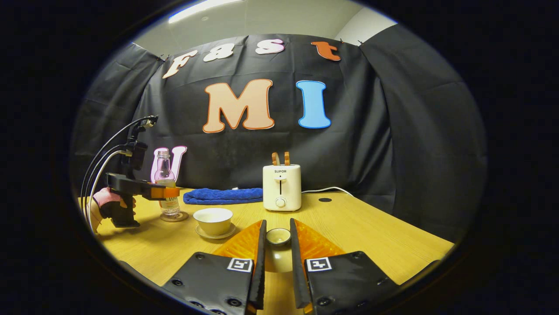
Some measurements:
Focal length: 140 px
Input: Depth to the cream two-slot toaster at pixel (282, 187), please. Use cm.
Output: 45.1 centimeters
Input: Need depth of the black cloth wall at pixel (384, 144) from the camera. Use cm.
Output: 57.8 centimeters
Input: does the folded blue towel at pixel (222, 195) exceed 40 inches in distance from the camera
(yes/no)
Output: no
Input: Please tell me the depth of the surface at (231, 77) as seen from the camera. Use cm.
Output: 70.5 centimeters
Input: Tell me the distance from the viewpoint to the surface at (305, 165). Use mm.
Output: 704 millimeters
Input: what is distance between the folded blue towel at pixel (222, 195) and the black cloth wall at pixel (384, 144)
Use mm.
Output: 830 millimeters
